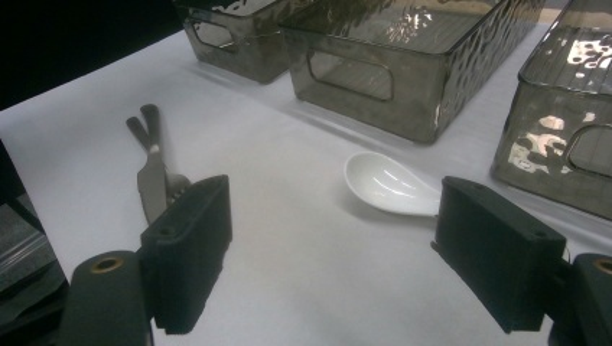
**From the viewpoint of this shot, is the white spoon located at (386, 182) under 10 centimeters away?**
No

**camera to the spot at pixel (264, 232) distance pls**
21.6 centimeters

**I'd like the distance from the camera to the spot at pixel (197, 257).**
7.2 centimeters

